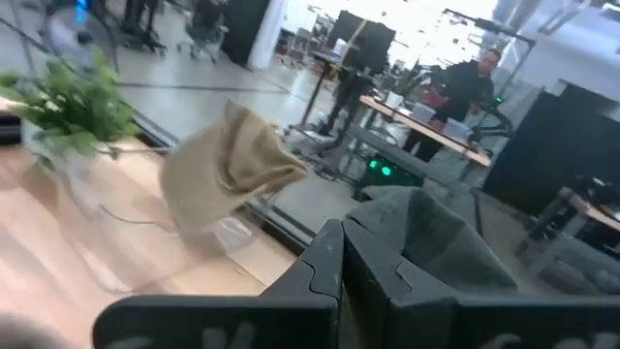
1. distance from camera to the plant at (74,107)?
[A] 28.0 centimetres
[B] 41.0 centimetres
[B] 41.0 centimetres
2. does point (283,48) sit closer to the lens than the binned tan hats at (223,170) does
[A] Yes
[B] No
[B] No
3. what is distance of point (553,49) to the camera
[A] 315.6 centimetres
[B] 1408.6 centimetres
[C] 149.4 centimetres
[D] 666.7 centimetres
[A] 315.6 centimetres
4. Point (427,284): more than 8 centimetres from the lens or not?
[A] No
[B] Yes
[A] No
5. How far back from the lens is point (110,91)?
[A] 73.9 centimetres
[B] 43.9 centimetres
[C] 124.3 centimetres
[B] 43.9 centimetres
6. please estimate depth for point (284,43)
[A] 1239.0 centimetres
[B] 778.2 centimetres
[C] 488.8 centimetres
[C] 488.8 centimetres
